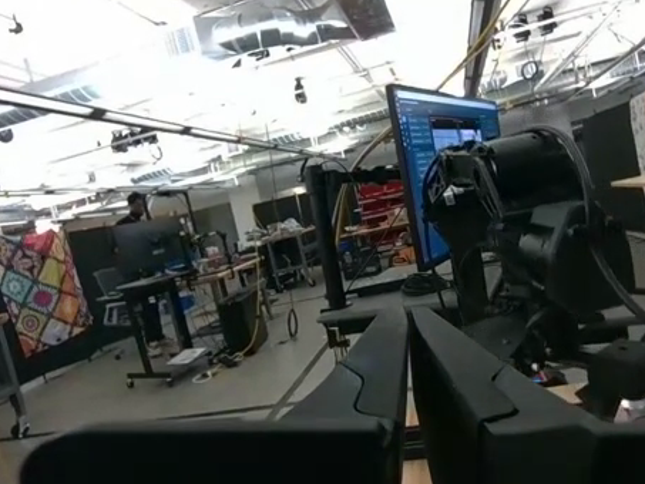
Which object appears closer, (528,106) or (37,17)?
(37,17)

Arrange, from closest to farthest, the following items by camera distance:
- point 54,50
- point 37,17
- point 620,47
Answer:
point 37,17 < point 54,50 < point 620,47

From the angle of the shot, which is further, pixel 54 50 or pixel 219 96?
pixel 219 96

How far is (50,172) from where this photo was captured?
5366 millimetres

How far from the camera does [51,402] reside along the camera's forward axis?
14.292 ft

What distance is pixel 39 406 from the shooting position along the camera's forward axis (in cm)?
434.9

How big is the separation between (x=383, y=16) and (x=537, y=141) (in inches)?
153.89

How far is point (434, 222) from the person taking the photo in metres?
0.63

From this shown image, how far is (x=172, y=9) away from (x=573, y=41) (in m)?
4.04

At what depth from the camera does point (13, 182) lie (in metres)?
5.24

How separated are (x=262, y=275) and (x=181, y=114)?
6.605ft

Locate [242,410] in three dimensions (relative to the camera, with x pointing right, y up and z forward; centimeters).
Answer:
(-54.1, -116.3, 322.9)

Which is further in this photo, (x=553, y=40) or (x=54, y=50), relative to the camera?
(x=553, y=40)

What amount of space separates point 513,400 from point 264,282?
5.43 metres

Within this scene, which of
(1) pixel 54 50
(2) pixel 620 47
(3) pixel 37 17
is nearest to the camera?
(3) pixel 37 17

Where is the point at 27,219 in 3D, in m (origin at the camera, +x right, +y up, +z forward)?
(-3.202, 0.241, 5.326)

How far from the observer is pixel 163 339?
192.86 inches

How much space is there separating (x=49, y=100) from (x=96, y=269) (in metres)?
2.54

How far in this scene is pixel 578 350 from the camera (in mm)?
373

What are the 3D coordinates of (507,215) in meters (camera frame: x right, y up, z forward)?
(0.151, 0.021, 0.362)

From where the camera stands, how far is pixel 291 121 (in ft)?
17.76

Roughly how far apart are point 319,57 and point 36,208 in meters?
3.56

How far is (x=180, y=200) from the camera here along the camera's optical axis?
5551 millimetres
